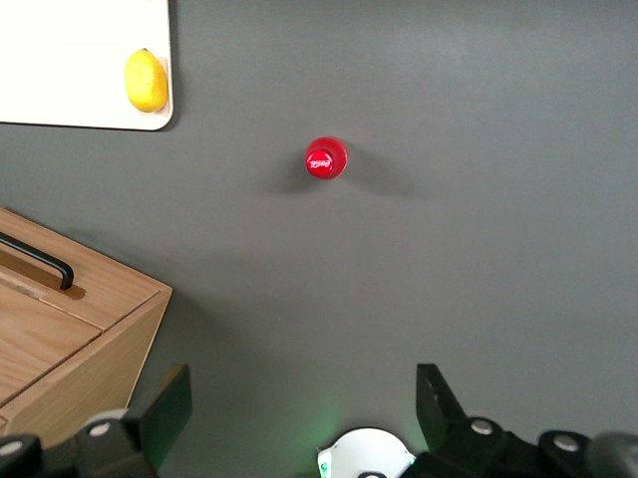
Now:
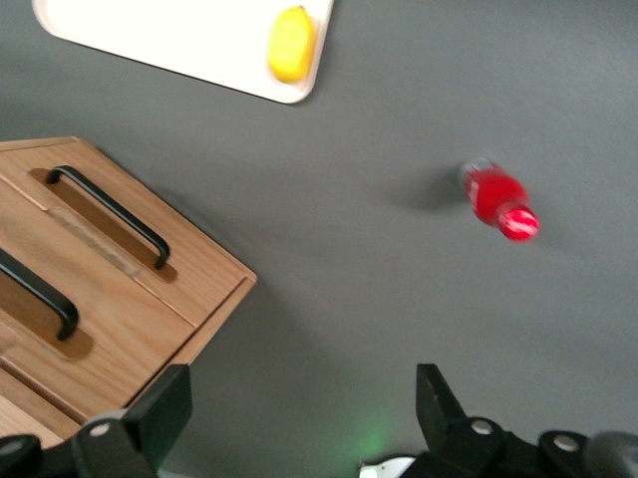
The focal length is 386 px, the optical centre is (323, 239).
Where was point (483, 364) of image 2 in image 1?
[391, 318]
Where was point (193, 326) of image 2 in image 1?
[101, 329]
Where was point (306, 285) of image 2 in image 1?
[218, 285]
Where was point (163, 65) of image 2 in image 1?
[47, 122]
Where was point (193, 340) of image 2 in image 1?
[100, 339]
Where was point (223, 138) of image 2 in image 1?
[113, 173]
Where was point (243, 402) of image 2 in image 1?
[195, 419]
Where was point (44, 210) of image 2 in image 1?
out of view
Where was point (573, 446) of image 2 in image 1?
on the gripper
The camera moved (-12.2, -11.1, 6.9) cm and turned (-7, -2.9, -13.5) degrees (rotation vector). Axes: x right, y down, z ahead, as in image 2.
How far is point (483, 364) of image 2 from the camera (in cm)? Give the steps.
Match in image 1: (391, 318)
Lens distortion: small
With the camera's turn undone = (391, 318) rotated by (7, 2.9, 13.5) degrees = (395, 286)
Disparity in x = 395 - 483 = -88 px
Pixels from centre = 395 - 323 = 72 px
Depth = (focal length · move right - pixels from centre · move ahead) / disparity = (386 · (-12.2) - 72 · 6.9) / (-88) = (-4709.2 - 496.8) / (-88) = -5206 / (-88) = 59.2 cm
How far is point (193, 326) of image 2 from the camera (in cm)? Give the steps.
Match in image 1: (101, 329)
Lens distortion: small
With the camera's turn undone = (101, 329) rotated by (7, 2.9, 13.5) degrees = (120, 230)
Disparity in y = 230 - 326 = -96 px
Pixels from centre = 230 - 239 = -9 px
Depth = (focal length · move down - pixels from centre · move ahead) / disparity = (386 · (-11.1) - (-9) · 6.9) / (-96) = (-4284.6 - (-62.1)) / (-96) = -4222.5 / (-96) = 44.0 cm
